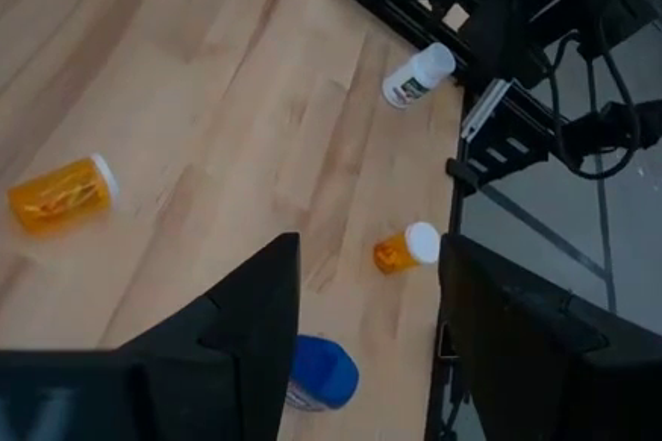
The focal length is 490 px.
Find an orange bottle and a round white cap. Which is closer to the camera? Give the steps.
Orange bottle: at (74, 191), depth ~ 37.3 cm
Round white cap: at (421, 234), depth ~ 52.4 cm
Compare the depths: 37.3 < 52.4
Closer to the camera: orange bottle
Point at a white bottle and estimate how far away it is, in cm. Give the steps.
Position in the image: (432, 64)
Opposite edges: (387, 101), (449, 50)
Apparent size = sqrt((449 - 387)**2 + (101 - 50)**2) = 80 px
Real size ~ 10.6 cm
Depth = focal length * real size / apparent size = 490 * 10.6 / 80 = 64.9 cm
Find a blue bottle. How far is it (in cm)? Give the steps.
Position in the image: (323, 379)
Opposite edges: (318, 409), (330, 341)
Apparent size = sqrt((330 - 318)**2 + (409 - 341)**2) = 69 px
Real size ~ 5.3 cm
Depth = focal length * real size / apparent size = 490 * 5.3 / 69 = 37.6 cm
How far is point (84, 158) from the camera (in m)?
0.419
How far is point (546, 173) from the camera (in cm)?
247.5
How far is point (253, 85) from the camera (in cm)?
55.5
